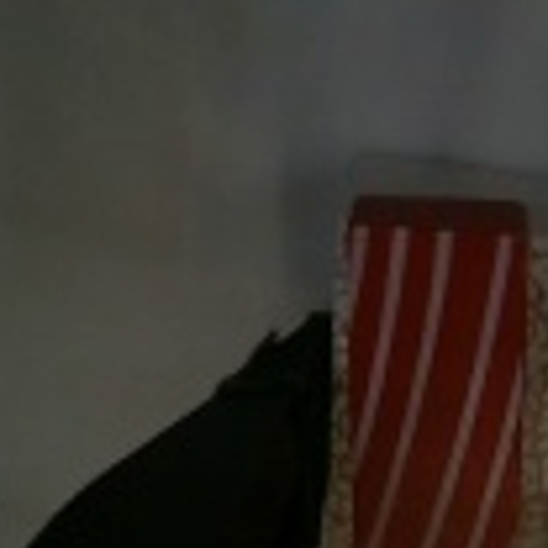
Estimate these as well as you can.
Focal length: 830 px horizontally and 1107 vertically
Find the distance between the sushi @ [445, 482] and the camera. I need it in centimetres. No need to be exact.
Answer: 12 cm.
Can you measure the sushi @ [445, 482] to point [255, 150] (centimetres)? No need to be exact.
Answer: 6 cm.
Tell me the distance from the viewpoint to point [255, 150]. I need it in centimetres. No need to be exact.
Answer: 15 cm.
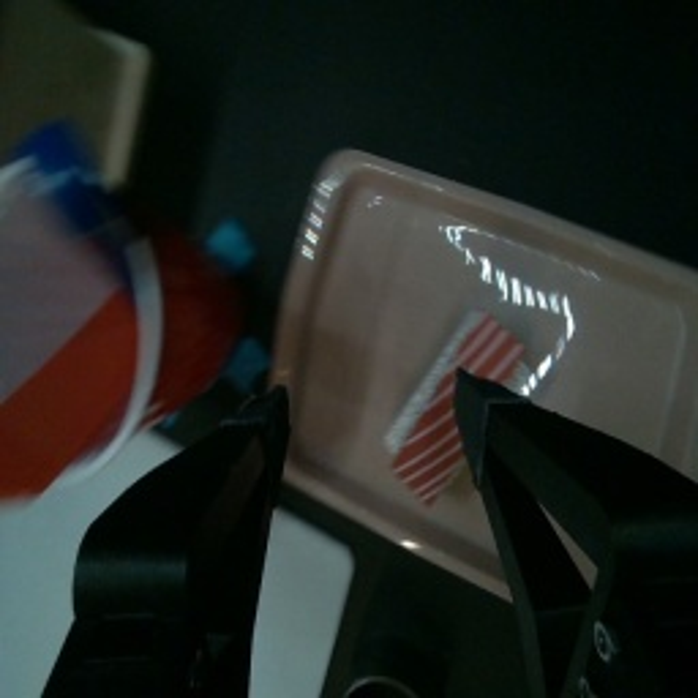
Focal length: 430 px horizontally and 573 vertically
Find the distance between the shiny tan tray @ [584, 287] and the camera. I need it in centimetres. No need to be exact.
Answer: 22 cm.
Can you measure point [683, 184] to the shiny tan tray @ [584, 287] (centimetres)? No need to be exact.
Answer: 5 cm.
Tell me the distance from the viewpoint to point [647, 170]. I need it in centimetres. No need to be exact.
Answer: 21 cm.
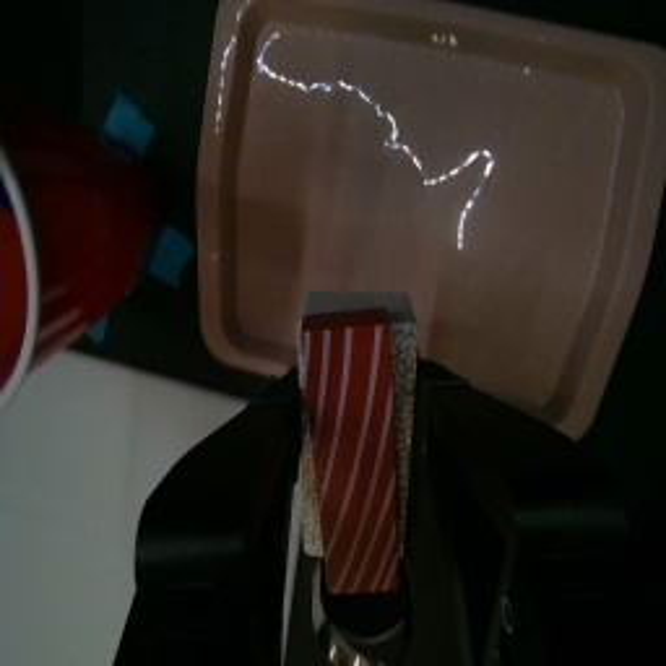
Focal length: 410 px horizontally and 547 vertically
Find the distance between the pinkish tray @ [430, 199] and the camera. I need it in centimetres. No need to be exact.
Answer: 20 cm.
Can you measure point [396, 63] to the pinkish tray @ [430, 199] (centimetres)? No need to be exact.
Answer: 5 cm.
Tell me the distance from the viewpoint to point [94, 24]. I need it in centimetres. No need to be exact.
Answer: 21 cm.
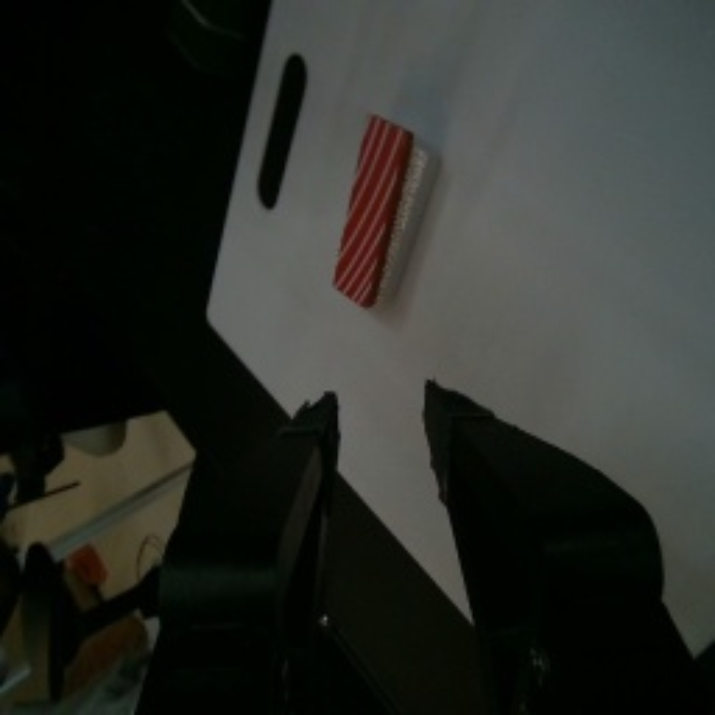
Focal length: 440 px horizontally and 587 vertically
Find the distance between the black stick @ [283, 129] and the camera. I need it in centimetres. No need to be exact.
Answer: 32 cm.
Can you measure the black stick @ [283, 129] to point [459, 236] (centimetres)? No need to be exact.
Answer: 15 cm.
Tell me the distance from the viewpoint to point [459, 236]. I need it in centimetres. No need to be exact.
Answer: 25 cm.
